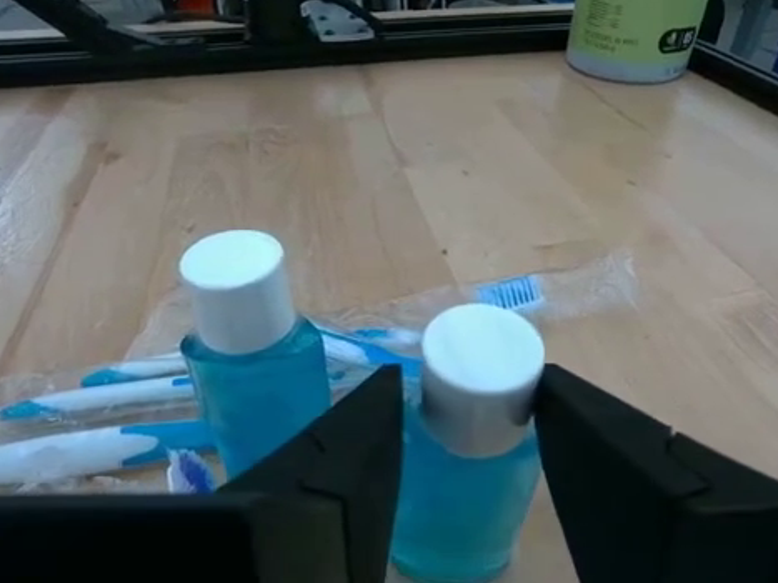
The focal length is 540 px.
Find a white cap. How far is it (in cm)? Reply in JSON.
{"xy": [482, 345], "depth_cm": 9.8}
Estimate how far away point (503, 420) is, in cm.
9.5
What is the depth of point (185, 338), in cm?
12.9
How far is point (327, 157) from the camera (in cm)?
35.2
